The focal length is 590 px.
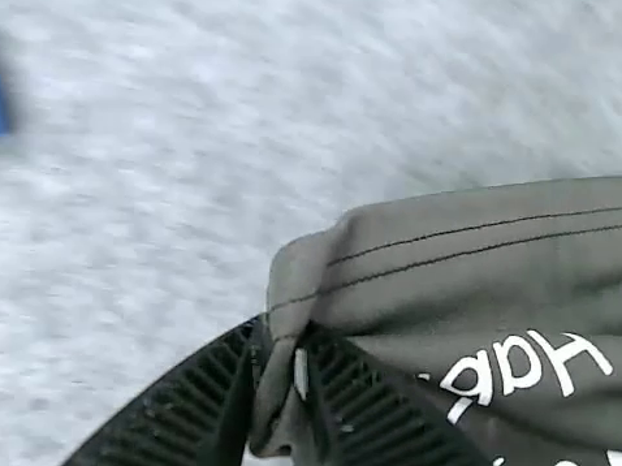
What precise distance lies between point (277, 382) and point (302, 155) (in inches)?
3.37

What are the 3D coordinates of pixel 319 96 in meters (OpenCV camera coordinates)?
(0.003, -0.043, 0.186)

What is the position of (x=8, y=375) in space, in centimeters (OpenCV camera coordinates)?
(-9.1, 4.3, 17.9)

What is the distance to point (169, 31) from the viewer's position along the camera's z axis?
0.18 meters

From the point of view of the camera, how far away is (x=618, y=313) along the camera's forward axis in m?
0.18

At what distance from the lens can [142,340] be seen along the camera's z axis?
183 mm

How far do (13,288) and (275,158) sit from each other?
0.288ft

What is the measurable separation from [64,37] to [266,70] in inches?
2.35

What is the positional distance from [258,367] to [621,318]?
12.5cm

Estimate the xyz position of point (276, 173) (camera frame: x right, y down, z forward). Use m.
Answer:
(-0.011, -0.019, 0.186)

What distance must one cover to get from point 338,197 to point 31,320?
101 mm

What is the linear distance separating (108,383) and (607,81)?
18.7 cm

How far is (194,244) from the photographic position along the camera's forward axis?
0.18 metres

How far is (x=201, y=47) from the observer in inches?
7.06

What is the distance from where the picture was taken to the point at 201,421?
95 millimetres

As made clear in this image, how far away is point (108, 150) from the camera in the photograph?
178 mm

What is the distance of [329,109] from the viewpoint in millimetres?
187

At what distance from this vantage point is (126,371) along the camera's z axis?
0.18 metres
